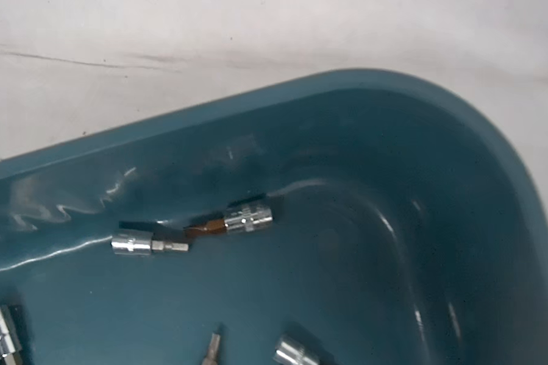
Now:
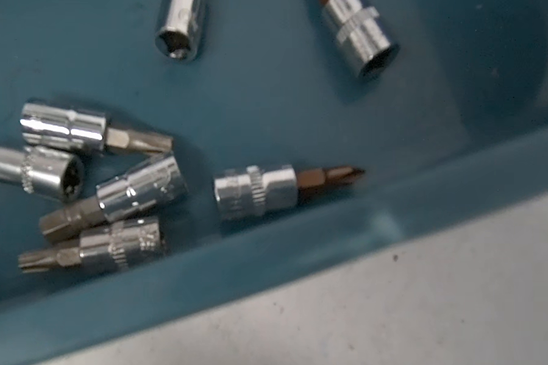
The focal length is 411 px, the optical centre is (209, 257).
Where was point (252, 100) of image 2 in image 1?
out of view
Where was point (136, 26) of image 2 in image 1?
out of view
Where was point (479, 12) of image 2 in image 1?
out of view
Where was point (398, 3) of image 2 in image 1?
out of view
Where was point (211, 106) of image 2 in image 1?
out of view
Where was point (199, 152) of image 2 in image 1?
out of view
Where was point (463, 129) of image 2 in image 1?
out of view
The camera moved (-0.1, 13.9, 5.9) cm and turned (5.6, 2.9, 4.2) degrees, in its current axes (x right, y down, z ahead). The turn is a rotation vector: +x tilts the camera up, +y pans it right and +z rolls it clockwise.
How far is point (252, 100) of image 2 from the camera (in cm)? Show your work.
Same point in image 1: out of view, so can't triangulate
Estimated depth ≈ 11.2 cm
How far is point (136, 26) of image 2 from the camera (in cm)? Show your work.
Same point in image 1: out of view, so can't triangulate
Estimated depth ≈ 11.8 cm
